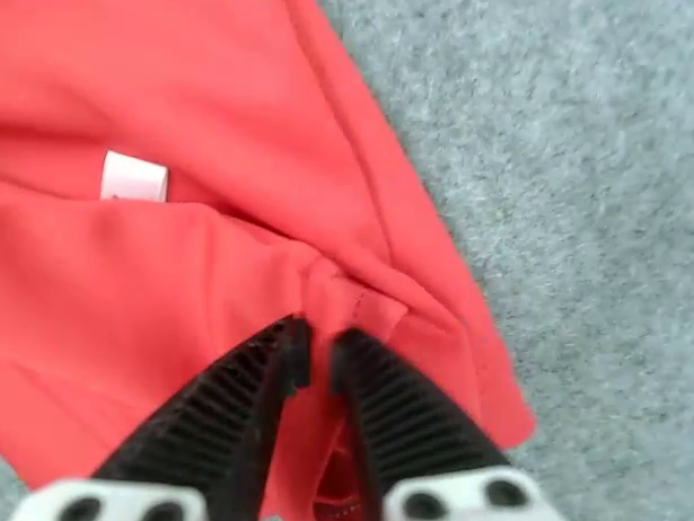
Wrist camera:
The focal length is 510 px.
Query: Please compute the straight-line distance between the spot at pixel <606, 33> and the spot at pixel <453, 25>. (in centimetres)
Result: 4.0 centimetres
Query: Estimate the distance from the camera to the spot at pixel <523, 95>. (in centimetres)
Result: 13.8 centimetres
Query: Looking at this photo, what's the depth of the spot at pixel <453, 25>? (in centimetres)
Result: 13.3 centimetres
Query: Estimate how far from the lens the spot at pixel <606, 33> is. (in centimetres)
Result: 13.4 centimetres
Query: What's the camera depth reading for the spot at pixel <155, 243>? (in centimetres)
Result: 13.4 centimetres
